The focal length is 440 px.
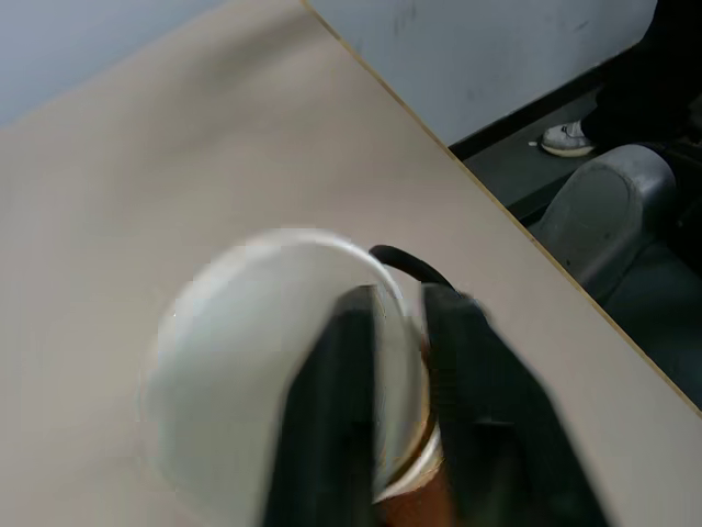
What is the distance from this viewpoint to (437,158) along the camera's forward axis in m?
0.323

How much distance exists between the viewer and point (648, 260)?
1.330 feet

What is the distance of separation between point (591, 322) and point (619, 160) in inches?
8.23

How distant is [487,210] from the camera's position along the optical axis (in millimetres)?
289

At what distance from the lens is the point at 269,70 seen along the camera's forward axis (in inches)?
16.98

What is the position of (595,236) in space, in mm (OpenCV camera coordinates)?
(224, -27, 394)

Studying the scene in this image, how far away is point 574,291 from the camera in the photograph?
24.8cm

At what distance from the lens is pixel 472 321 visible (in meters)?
0.078

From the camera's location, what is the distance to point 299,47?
0.435m

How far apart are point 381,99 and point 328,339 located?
13.19 inches

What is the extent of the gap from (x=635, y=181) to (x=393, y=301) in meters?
0.358

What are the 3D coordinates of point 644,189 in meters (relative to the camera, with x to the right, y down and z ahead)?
(0.243, -0.063, 0.355)

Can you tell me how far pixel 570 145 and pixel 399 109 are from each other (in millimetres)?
1069

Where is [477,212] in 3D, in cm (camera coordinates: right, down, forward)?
(8.5, -3.6, 29.0)

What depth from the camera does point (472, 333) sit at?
74 mm

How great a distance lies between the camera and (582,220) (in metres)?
0.401

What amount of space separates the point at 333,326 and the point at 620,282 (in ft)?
1.408
